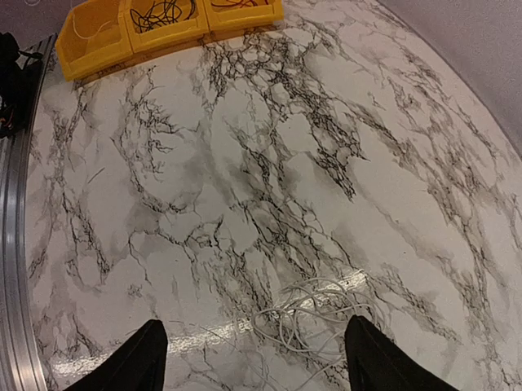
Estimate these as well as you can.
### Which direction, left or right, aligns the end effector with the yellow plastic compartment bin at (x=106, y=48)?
Looks like left.

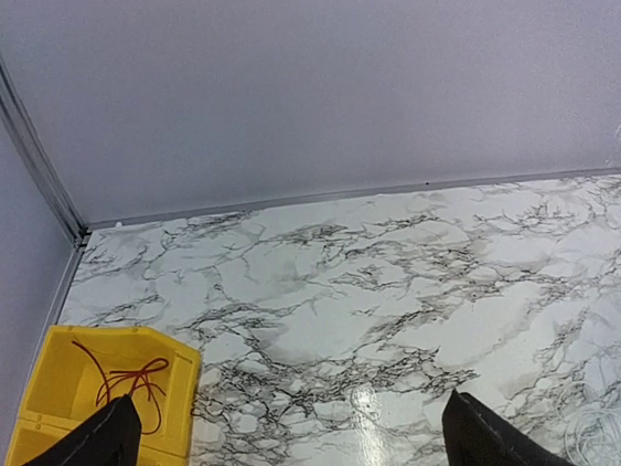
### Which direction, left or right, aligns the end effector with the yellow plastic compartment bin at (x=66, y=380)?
Looks like left.

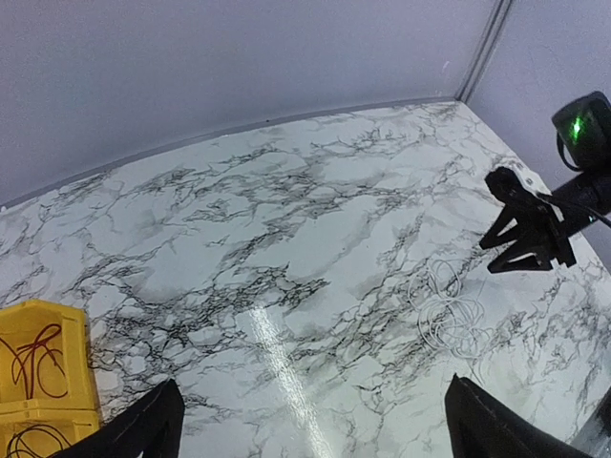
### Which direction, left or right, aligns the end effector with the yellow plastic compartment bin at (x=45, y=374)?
Looks like left.

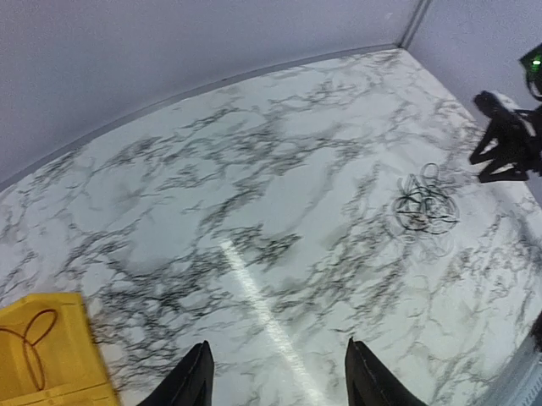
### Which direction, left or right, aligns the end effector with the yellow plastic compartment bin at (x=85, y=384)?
Looks like left.

